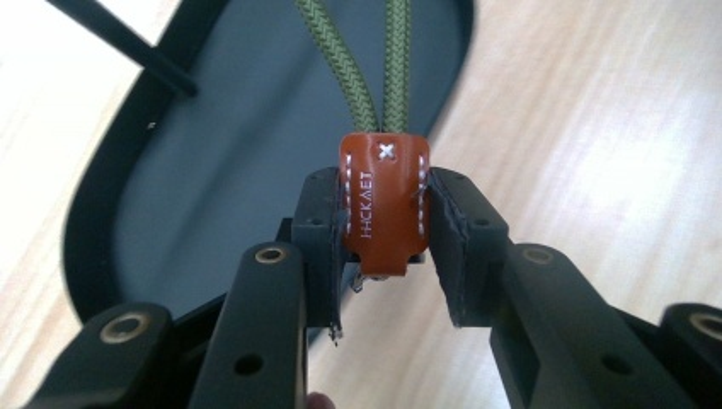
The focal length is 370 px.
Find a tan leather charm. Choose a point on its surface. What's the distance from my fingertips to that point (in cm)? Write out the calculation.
Where the fingertips would meet: at (377, 188), depth ≈ 10.8 cm
Tan leather charm: at (383, 157), depth ≈ 10.1 cm
Forward = object depth − fingertip depth = 10.1 − 10.8 = -0.7 cm
Right of the fingertips ≈ 0.1 cm
Down from the fingertips ≈ -0.8 cm
Straight-line distance = √(forward² + right² + down²) = √((-0.7)² + 0.1² + (-0.8)²) = 1.1 cm
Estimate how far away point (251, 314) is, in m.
0.06
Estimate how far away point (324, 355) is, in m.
0.22
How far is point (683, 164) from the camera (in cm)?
22.2
